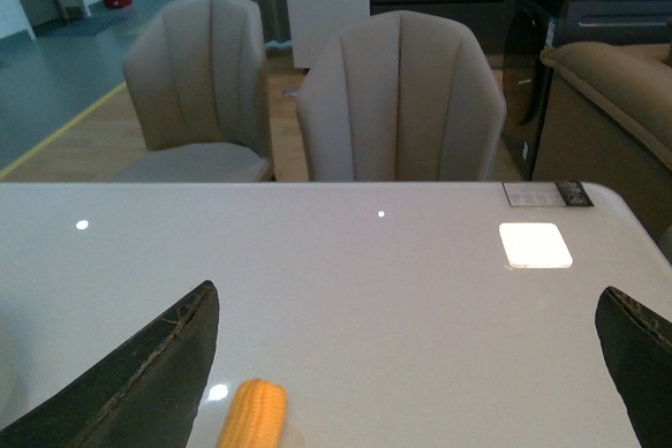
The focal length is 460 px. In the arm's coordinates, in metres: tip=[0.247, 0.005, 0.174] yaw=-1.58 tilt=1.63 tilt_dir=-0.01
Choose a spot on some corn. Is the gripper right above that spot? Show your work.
Corn: pixel (248, 425)
Going straight down, the gripper lands: below the image
Gap right in the image ≈ -0.119 m
Gap up in the image ≈ 0.172 m
Image right, in the arm's axes = (cos(yaw), sin(yaw)) = (cos(-1.58), sin(-1.58)) = (-0.009, -1.000)
Image up, in the arm's axes = (-sin(yaw), cos(yaw)) = (1.000, -0.009)
Move = gap right × image right + gap up × image up = -0.119 × (-0.009, -1.000) + 0.172 × (1.000, -0.009) = (0.173, 0.117) m
Target = tip + move = (0.247, 0.005) + (0.173, 0.117) = (0.420, 0.122) m
Length of the move = √(0.173² + 0.117²) = 0.209 m
Lined up (within 0.02 m)? 0.209 ≥ 0.02, so no
